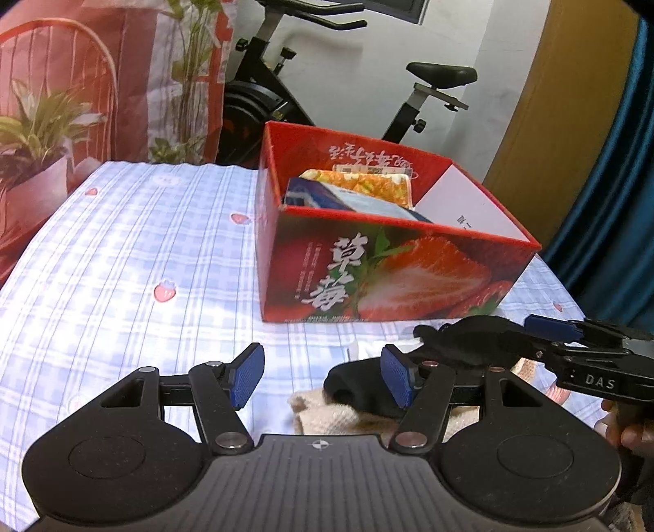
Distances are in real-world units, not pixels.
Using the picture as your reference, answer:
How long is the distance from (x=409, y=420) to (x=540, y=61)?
92.5 cm

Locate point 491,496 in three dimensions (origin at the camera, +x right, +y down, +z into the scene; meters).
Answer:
(0.031, 0.040, 0.038)

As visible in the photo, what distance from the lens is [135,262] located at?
305 mm

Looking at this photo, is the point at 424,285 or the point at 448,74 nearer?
the point at 424,285

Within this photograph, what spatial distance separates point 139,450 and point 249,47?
1.176m

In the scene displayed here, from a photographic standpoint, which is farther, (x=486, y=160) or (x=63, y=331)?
(x=486, y=160)

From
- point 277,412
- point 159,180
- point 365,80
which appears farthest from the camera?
point 365,80

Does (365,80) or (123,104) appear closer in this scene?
(123,104)

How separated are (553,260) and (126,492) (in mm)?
1096

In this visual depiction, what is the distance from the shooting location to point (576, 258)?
2.399ft

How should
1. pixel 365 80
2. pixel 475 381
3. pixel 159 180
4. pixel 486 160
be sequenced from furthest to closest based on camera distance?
1. pixel 365 80
2. pixel 486 160
3. pixel 159 180
4. pixel 475 381

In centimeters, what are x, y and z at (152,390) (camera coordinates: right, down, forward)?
(-5.0, 3.3, 7.6)

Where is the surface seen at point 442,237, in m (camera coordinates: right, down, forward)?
(0.106, -0.035, 0.253)

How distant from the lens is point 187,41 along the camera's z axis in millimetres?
548

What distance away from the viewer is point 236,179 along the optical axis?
1.623 ft

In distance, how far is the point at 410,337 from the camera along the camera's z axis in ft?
1.044

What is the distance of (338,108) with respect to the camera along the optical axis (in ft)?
3.949

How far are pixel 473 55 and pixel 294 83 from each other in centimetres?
81.1

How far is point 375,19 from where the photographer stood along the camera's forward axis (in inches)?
36.26

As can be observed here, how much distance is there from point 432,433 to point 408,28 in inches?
56.10

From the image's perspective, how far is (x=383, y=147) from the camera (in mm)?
416

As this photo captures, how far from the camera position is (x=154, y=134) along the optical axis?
0.617m

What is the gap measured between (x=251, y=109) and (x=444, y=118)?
82.9cm
